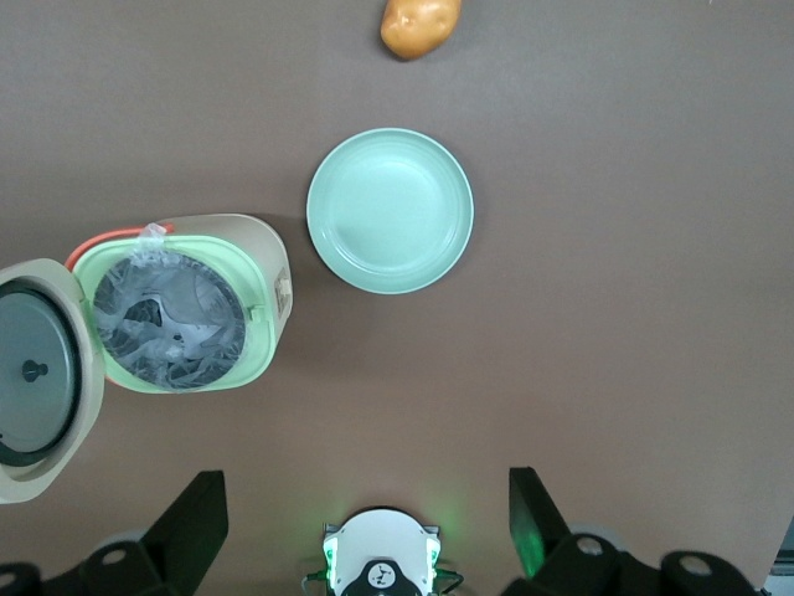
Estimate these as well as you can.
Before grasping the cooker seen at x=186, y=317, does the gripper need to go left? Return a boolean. true
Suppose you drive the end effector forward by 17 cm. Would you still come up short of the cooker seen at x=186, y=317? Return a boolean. true
